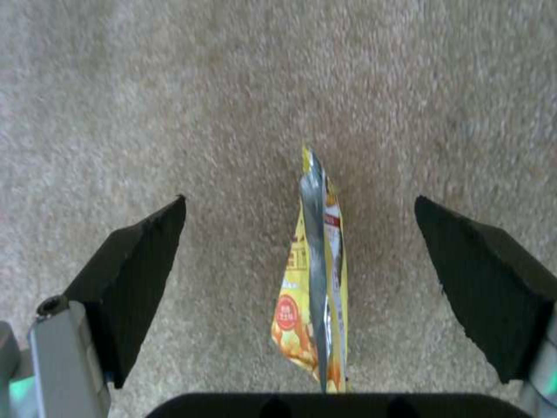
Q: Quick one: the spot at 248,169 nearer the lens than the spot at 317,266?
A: no
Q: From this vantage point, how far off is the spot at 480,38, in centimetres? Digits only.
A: 17.1
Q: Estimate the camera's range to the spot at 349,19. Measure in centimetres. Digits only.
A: 19.1
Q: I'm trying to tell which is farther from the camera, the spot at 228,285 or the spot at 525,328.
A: spot at 228,285
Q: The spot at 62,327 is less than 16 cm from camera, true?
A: yes
